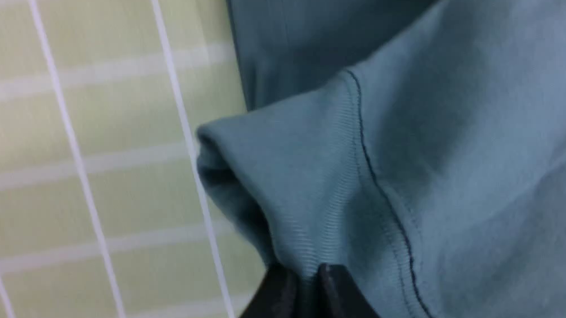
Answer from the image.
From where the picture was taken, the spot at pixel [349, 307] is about 9.2 cm away.
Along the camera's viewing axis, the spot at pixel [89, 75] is 21.4 cm out.
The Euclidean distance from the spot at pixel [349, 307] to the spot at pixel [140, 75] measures 15.5 cm.
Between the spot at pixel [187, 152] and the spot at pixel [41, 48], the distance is 7.2 cm.
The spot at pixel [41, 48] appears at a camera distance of 21.3 cm.
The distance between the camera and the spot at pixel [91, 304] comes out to 22.8 cm.
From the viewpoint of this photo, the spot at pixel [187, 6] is 21.3 cm away.
